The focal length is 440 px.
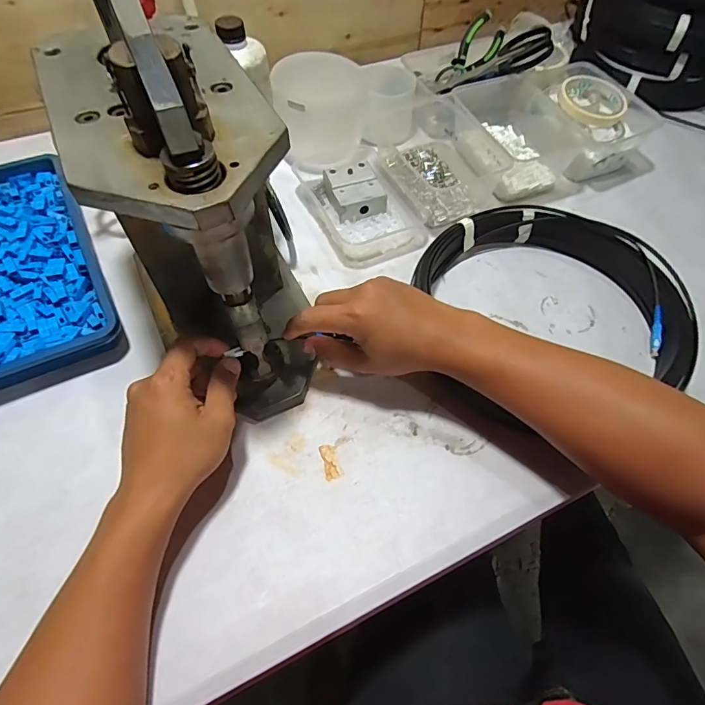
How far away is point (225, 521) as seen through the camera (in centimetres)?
36.4

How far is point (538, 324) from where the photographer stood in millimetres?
481

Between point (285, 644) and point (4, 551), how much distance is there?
0.764ft

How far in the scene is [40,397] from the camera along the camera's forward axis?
43.6cm

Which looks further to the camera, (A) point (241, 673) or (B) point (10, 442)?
(B) point (10, 442)

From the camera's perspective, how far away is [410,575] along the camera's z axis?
1.096ft

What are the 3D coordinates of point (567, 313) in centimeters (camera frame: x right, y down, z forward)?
(24.1, -4.3, 48.7)

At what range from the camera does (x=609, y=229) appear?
1.578 feet

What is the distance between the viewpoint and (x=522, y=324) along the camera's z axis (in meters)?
0.48

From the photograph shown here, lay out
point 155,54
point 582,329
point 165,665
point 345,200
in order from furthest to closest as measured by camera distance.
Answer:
point 345,200, point 582,329, point 165,665, point 155,54

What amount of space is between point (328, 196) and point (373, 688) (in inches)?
22.00

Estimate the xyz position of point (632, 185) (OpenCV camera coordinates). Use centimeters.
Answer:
(38.2, -22.7, 59.8)

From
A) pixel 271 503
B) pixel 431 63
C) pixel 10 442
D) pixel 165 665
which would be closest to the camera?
pixel 165 665

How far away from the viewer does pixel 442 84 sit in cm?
68.0

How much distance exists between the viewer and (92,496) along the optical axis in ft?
1.24

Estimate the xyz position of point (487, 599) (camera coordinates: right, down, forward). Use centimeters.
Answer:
(15.6, 28.4, 48.9)

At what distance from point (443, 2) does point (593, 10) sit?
317mm

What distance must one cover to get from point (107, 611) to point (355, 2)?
978 millimetres

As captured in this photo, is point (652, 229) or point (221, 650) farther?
point (652, 229)

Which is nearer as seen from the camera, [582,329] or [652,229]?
[582,329]

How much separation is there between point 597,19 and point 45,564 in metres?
0.98

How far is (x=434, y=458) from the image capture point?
39.4 cm

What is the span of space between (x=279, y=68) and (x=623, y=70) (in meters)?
0.54
